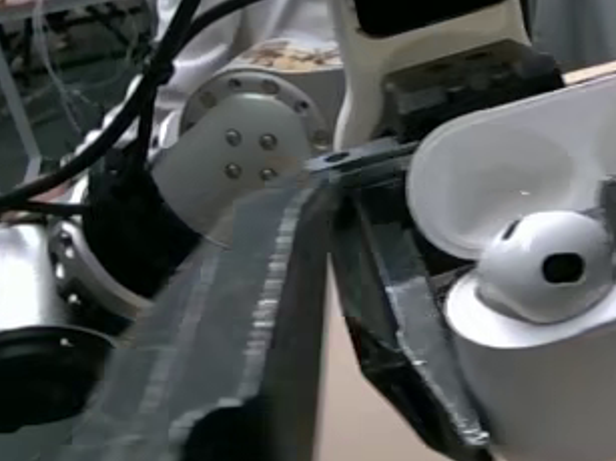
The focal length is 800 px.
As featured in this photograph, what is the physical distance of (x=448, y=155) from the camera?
0.118 metres

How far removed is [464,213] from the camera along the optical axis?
11.8cm

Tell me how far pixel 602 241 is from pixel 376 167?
0.060 meters

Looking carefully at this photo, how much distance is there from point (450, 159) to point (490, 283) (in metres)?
0.021

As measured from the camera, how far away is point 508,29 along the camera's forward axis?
0.558 feet

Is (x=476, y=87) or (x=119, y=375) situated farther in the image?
(x=476, y=87)

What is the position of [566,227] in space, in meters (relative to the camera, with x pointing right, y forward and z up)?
(0.035, 0.104, 0.000)

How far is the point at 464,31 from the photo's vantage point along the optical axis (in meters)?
0.168

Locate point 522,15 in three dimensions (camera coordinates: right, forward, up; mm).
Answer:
(49, 174, 49)

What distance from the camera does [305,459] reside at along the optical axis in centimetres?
7.2

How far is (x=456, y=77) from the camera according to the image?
0.533 ft

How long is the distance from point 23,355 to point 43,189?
0.059m

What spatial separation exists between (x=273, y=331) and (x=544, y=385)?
0.057 metres

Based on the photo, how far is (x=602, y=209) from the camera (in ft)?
0.331

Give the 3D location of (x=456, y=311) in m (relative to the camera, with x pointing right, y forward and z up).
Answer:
(0.021, 0.113, -0.012)

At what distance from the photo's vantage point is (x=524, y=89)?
153 millimetres

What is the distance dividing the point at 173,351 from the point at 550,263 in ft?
0.195

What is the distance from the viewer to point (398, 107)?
0.161 metres

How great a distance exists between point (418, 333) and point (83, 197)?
20.7 cm
